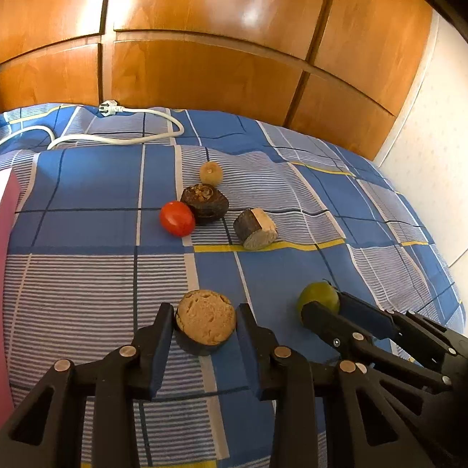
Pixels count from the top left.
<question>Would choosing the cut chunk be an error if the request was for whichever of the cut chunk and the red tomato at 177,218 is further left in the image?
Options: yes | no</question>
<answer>yes</answer>
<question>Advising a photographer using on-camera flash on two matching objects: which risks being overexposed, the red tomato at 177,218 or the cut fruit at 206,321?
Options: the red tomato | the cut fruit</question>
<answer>the cut fruit</answer>
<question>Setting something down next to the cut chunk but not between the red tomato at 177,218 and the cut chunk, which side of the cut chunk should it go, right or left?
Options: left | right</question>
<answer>right</answer>
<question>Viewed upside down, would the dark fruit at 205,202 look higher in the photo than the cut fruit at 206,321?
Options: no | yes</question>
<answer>no</answer>
